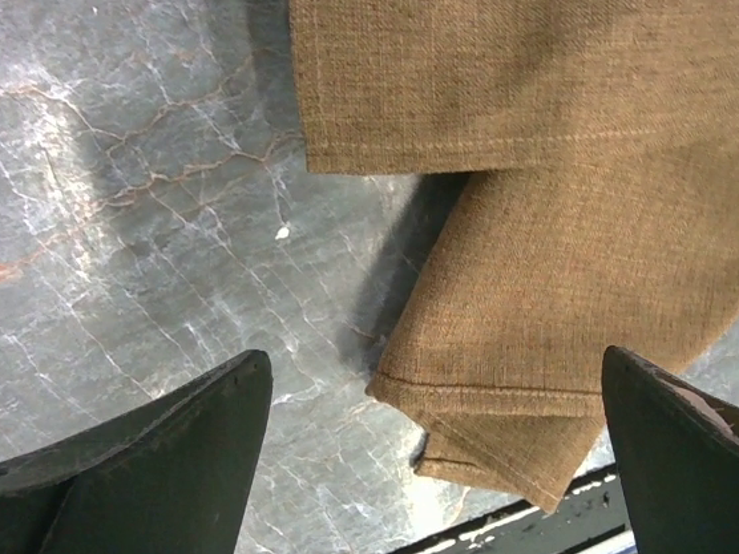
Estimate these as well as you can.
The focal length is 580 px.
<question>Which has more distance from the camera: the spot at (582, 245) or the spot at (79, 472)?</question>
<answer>The spot at (582, 245) is the more distant one.</answer>
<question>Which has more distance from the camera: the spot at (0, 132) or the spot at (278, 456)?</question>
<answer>The spot at (278, 456) is the more distant one.</answer>
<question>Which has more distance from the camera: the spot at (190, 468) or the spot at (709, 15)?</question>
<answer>The spot at (709, 15) is the more distant one.</answer>
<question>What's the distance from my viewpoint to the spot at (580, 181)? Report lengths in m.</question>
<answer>Roughly 0.194 m from the viewpoint.</answer>
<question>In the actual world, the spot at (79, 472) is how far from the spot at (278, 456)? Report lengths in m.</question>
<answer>Around 0.159 m.</answer>
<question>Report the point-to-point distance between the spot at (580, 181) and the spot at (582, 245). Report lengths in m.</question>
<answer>My estimate is 0.027 m.</answer>
